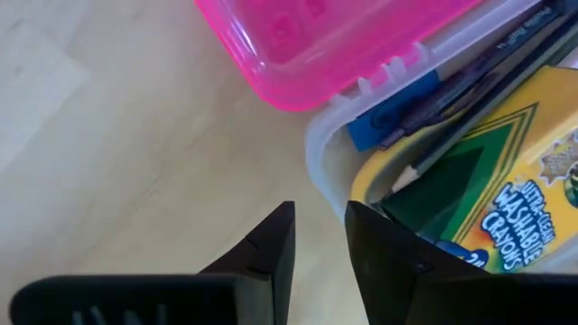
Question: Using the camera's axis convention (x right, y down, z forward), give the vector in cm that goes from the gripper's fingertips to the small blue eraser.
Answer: (3.6, -4.2, 2.8)

